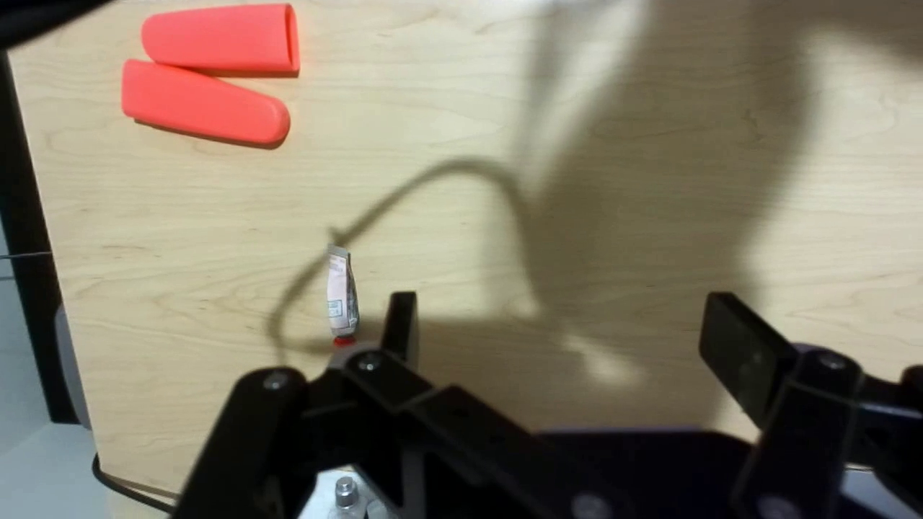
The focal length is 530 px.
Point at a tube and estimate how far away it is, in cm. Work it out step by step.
Location: (342, 296)
Edges: (335, 246), (346, 344)
Size in the image = sqrt((346 - 335)^2 + (344 - 246)^2) = 99 px
Real size ≈ 7.7 cm
Distance = focal length * real size / size in the image = 530 * 7.7 / 99 = 41.2 cm
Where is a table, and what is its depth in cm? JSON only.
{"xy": [403, 143], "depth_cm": 38.7}
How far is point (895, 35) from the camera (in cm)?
33.9
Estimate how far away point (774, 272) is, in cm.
38.7
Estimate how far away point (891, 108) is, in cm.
35.0
